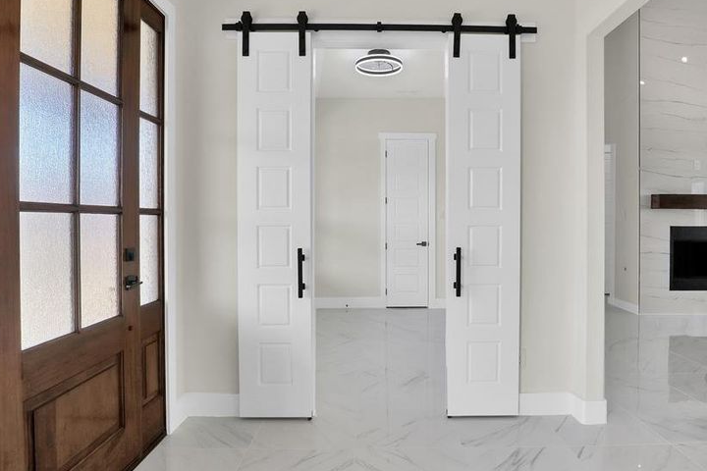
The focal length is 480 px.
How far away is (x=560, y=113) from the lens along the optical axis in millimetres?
2986

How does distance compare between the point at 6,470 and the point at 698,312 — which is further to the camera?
the point at 698,312

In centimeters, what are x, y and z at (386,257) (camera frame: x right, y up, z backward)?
(47, -31, -681)

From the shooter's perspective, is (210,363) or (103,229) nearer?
(103,229)

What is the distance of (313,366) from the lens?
10.0ft

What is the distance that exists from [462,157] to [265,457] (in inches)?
80.1

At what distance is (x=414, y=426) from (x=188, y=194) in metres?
1.98

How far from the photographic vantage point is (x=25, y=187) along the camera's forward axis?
1.78 metres

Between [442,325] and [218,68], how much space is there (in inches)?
153

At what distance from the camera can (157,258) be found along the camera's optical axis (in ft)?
9.19

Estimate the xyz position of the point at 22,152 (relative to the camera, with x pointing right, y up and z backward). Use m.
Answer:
(-1.16, 0.29, -1.77)

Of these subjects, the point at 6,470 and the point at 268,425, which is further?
the point at 268,425

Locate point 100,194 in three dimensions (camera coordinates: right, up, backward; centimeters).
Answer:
(-112, 18, -222)

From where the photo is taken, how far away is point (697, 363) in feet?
13.2

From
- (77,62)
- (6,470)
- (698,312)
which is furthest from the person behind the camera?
(698,312)

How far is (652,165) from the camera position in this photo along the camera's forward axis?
5959 millimetres

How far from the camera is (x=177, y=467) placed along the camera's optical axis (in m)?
2.49

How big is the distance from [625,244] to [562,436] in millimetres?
4495

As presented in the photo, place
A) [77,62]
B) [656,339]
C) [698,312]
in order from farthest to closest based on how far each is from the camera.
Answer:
[698,312]
[656,339]
[77,62]

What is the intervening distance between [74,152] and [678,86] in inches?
262

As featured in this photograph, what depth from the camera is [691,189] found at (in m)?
5.96

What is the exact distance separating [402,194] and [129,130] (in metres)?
4.69

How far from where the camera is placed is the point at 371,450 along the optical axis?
2.62 metres
